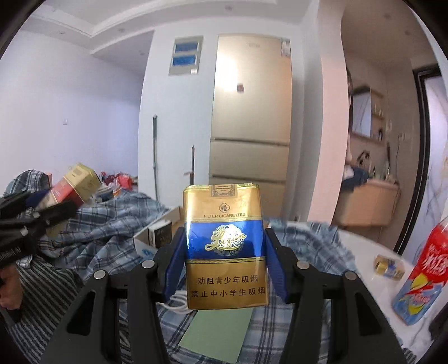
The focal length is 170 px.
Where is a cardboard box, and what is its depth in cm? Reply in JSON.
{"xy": [80, 183], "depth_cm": 12.7}
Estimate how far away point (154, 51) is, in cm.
139.1
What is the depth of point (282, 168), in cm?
107.0
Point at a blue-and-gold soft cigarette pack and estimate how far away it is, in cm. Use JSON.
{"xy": [226, 259], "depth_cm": 10.1}
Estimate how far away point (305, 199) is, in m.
1.303
